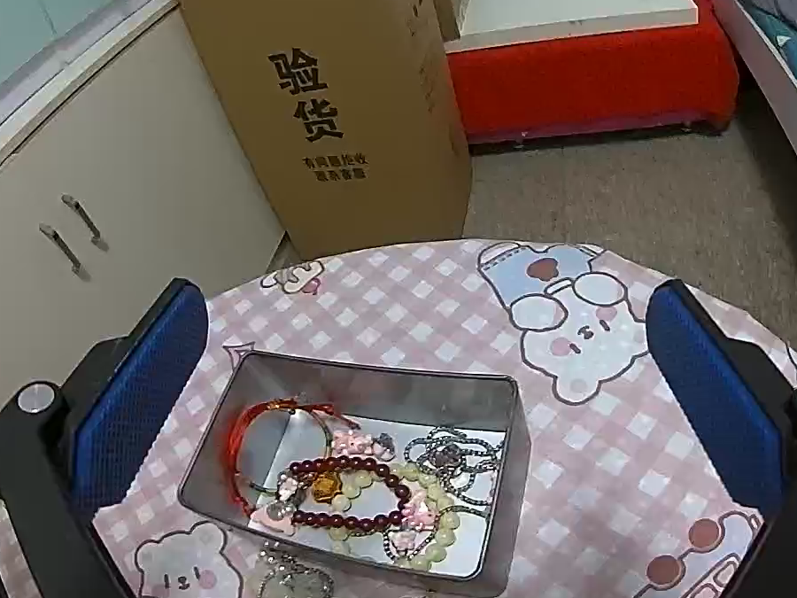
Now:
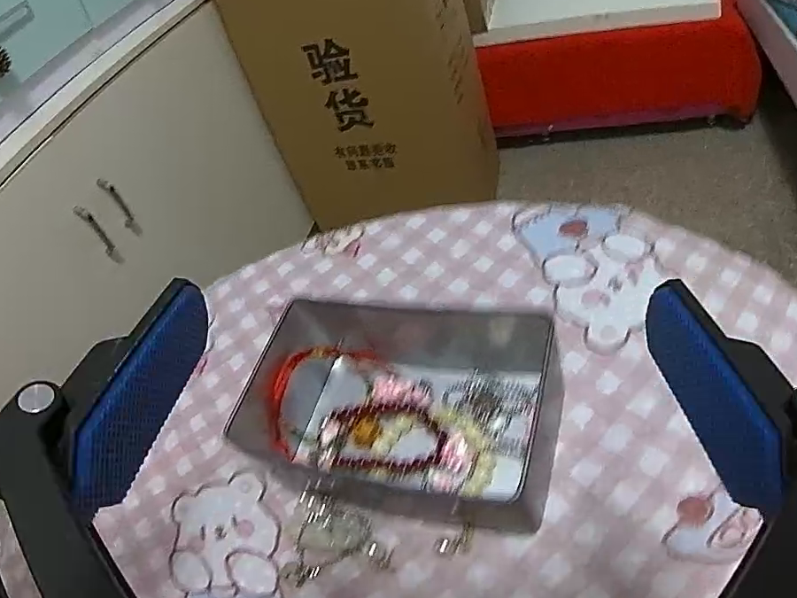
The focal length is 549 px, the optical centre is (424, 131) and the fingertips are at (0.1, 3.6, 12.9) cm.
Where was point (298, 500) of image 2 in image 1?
[259, 554]
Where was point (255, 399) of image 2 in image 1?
[212, 451]
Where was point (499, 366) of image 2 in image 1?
[463, 421]
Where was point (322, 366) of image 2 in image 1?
[280, 417]
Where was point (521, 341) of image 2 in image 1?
[484, 398]
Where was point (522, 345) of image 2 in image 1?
[486, 402]
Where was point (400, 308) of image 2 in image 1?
[356, 365]
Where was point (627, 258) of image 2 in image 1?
[599, 303]
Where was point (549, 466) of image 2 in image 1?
[514, 526]
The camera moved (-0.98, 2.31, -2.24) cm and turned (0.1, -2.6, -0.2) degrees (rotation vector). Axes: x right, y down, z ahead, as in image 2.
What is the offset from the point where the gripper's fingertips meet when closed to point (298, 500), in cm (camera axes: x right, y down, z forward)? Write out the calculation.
Same point in image 1: (259, 554)
Lens distortion: too large to triangulate
Depth: about 24.1 cm
Right of the camera: about -6.8 cm
Down from the camera: about 19.8 cm
From the fingertips = (right, down, depth) - fingertips = (-6.8, 19.8, 24.1) - (0.1, 3.6, 12.9) = (-6.9, 16.2, 11.2) cm
Between the fingers? no
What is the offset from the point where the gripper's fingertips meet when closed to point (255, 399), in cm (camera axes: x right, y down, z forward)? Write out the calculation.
Same point in image 1: (212, 451)
Lens distortion: too large to triangulate
Depth: about 24.0 cm
Right of the camera: about -8.4 cm
Down from the camera: about 13.3 cm
From the fingertips = (right, down, depth) - fingertips = (-8.4, 13.3, 24.0) - (0.1, 3.6, 12.9) = (-8.5, 9.7, 11.1) cm
Between the fingers? no
